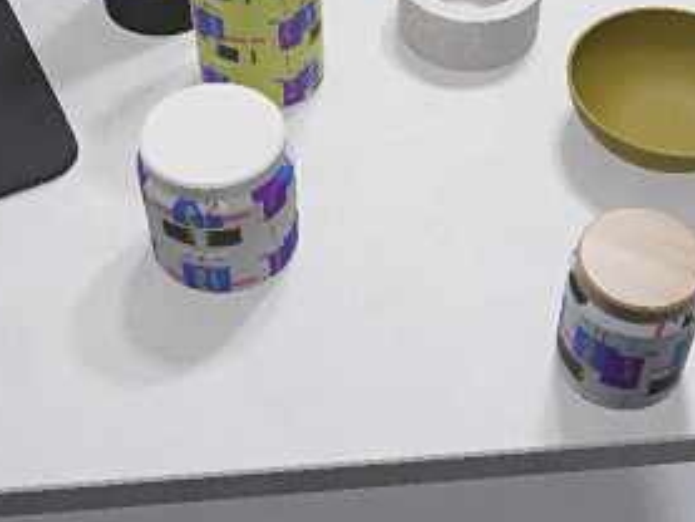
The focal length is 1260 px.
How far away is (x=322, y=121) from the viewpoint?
0.86m

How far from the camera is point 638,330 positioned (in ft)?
2.14

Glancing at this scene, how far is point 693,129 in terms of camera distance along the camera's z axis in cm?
84.4

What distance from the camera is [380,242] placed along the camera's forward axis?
2.611 ft

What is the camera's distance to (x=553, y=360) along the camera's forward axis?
0.74 m

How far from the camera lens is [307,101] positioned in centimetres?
87.3

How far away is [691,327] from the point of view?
2.177ft
